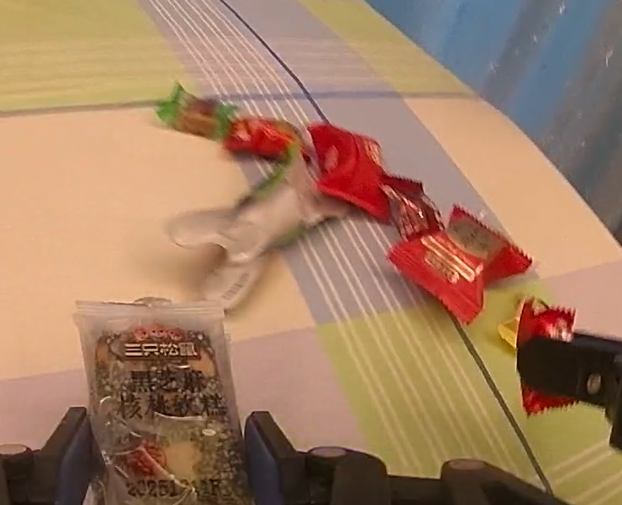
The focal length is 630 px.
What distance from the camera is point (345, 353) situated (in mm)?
271

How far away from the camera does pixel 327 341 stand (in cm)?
27.2

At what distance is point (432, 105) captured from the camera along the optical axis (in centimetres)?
45.9

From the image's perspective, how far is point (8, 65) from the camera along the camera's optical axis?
13.87 inches

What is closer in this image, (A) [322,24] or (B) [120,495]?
(B) [120,495]

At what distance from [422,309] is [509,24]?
80.9 cm

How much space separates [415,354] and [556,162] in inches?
38.52

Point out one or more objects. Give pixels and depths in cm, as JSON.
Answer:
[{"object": "green-ended candy", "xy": [189, 112], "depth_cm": 34.6}]

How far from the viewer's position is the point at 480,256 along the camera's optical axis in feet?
0.96

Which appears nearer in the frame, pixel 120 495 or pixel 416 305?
pixel 120 495

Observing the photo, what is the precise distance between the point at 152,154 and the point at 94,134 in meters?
0.04

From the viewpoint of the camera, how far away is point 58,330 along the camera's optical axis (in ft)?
0.77

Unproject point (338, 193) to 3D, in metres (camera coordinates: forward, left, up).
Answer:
(0.330, -0.014, 0.031)

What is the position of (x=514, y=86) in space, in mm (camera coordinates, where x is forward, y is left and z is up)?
(1042, -364, 284)

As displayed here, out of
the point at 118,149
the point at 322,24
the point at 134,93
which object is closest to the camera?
the point at 118,149

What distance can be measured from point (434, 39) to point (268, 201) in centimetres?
69.9

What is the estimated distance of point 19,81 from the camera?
0.34 m

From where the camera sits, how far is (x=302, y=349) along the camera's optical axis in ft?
0.87
